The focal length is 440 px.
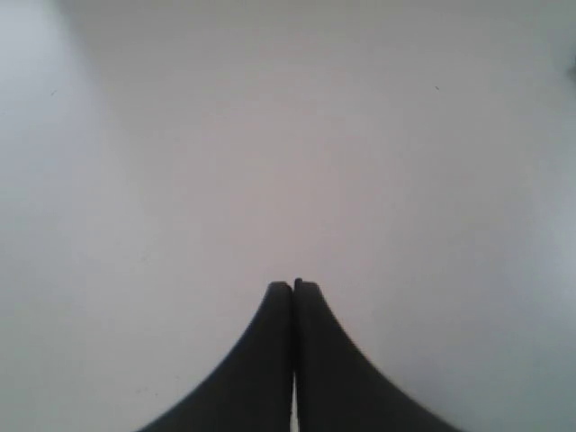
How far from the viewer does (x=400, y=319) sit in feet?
0.751

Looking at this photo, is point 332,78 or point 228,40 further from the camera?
point 228,40

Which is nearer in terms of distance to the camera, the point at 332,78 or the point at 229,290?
the point at 229,290

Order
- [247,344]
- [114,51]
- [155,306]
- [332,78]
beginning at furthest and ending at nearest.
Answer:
[114,51]
[332,78]
[155,306]
[247,344]

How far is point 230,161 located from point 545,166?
0.215 m

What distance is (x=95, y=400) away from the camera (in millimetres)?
212

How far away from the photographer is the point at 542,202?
27.4 centimetres

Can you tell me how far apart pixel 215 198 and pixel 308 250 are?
3.04 inches

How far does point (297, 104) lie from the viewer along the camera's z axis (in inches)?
14.78

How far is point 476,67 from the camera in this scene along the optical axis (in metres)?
0.396

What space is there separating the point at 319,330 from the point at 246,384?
0.074ft

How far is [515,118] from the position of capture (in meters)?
0.338

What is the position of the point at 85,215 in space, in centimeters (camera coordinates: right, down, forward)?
(-13.3, 1.3, 29.7)

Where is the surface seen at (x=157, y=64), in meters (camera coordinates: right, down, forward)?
(-0.130, -0.132, 0.447)

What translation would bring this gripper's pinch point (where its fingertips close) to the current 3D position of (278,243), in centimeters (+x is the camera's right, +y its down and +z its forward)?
(-0.6, -0.3, 15.0)

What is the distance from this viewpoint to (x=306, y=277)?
9.88 inches

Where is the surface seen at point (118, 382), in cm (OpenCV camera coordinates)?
(-8.2, 9.0, 21.8)

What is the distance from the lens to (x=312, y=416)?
0.209 feet

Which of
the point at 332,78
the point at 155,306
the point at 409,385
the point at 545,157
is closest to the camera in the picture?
the point at 409,385

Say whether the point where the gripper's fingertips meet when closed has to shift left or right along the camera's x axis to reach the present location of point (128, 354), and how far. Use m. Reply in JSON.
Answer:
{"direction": "left", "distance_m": 0.082}

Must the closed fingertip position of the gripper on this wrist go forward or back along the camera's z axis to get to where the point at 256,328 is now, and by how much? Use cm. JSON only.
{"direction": "back", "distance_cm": 3.0}

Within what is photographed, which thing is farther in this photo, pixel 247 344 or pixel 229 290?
pixel 229 290

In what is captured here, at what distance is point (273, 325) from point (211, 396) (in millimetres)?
25

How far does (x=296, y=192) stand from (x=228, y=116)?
111 mm

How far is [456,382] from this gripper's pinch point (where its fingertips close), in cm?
12.6

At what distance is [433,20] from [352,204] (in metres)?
0.284

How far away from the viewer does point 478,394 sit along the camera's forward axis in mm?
200
